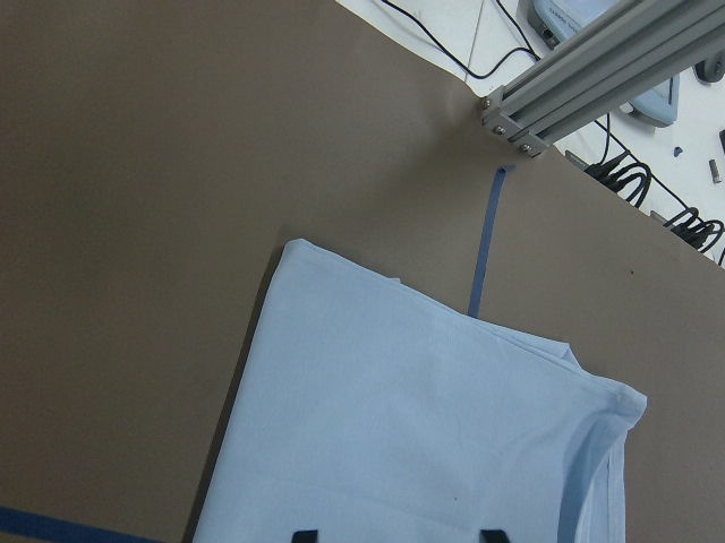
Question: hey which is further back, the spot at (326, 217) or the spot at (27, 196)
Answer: spot at (326, 217)

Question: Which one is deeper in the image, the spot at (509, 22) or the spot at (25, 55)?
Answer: spot at (509, 22)

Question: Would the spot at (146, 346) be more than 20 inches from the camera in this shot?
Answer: no

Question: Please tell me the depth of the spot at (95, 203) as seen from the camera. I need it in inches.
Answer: 11.8

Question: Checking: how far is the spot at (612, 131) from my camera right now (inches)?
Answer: 30.2

